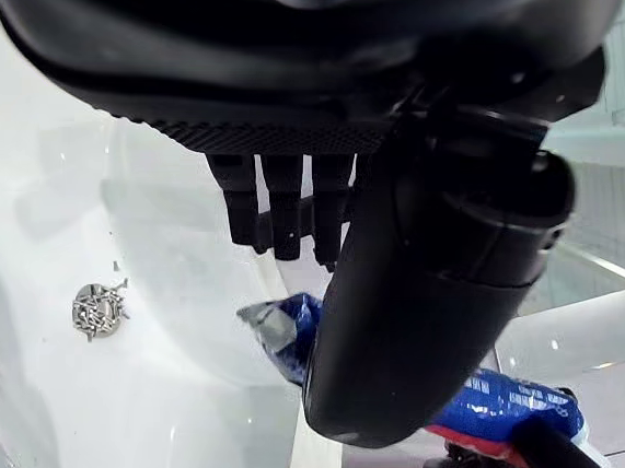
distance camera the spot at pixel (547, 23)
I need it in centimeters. 3.8 centimeters
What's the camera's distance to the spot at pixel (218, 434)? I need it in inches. 15.1 inches
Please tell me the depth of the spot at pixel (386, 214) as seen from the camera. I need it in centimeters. 5.3 centimeters
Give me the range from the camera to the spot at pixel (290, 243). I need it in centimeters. 15.4 centimeters
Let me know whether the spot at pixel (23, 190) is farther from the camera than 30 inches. no
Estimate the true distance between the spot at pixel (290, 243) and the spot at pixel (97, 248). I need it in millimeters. 338 millimeters
